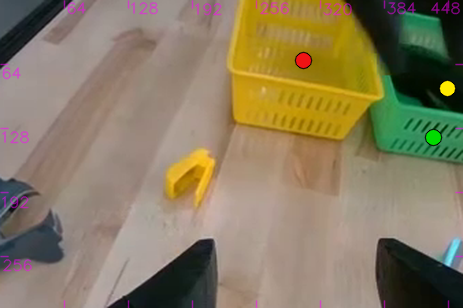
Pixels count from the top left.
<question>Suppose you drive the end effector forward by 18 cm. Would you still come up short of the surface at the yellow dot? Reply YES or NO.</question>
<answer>YES</answer>
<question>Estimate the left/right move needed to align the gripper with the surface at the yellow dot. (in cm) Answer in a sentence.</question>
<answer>I'd say 13.8 cm to the right.</answer>
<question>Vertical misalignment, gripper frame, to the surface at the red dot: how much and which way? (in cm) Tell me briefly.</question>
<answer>Target offset 1.9 cm up.</answer>
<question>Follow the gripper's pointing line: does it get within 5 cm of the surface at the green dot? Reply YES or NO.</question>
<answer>NO</answer>
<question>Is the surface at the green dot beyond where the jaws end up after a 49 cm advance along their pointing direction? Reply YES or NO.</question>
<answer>NO</answer>
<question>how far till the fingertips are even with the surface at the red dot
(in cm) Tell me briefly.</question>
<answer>34.5 cm.</answer>
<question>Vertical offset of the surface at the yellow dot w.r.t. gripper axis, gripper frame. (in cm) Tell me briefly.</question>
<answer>Target offset 0.3 cm up.</answer>
